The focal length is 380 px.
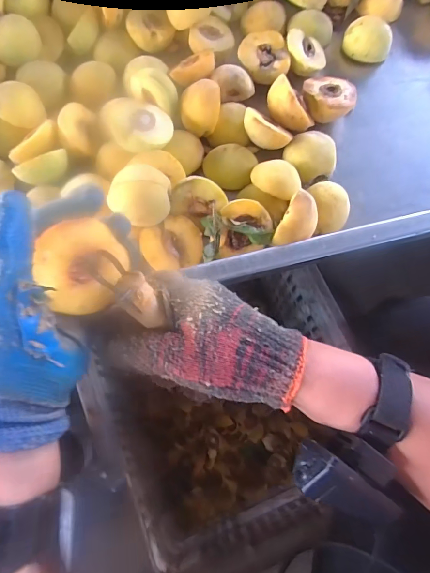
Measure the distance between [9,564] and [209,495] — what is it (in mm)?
509

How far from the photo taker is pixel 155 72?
41.6 centimetres

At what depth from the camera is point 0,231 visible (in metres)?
0.206

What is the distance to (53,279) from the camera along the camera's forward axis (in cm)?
24.0

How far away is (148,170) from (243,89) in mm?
177

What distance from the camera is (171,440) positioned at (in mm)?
664

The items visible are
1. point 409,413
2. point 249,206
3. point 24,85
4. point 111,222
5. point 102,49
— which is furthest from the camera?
point 102,49

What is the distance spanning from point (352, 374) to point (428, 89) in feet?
1.436

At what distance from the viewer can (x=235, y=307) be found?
0.818 ft

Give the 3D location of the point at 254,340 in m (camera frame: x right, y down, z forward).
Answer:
(0.025, 0.034, 0.236)

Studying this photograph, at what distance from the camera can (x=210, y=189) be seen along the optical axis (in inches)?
15.12

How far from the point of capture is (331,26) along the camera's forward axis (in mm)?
505

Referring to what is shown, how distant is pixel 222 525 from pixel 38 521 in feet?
1.408

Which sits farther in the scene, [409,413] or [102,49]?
[102,49]

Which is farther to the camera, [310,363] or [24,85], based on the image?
[24,85]

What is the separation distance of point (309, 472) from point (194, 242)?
231 millimetres

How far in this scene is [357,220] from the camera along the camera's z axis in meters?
0.422

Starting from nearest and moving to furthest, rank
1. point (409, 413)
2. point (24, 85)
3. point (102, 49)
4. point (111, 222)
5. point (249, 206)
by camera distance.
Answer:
1. point (409, 413)
2. point (111, 222)
3. point (249, 206)
4. point (24, 85)
5. point (102, 49)

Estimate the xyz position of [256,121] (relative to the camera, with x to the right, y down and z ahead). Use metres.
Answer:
(0.044, -0.174, 0.399)

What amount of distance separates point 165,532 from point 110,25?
70.3 centimetres

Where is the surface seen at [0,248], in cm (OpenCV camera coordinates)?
(-11.7, -2.1, 20.5)

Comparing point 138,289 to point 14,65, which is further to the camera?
point 14,65

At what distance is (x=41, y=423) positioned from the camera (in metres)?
0.224
